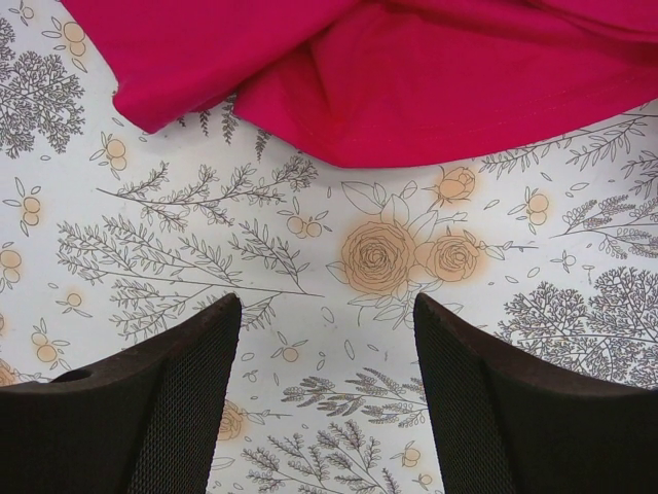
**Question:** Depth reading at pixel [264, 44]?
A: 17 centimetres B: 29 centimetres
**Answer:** A

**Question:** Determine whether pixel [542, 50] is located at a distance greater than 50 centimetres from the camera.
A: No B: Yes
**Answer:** A

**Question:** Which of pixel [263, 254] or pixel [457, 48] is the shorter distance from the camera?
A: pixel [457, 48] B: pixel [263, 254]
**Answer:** A

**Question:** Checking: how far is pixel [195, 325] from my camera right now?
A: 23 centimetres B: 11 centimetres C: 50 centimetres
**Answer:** B

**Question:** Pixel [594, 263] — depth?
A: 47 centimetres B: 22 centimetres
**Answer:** B

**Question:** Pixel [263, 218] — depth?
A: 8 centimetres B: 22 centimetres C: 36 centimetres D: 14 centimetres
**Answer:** B

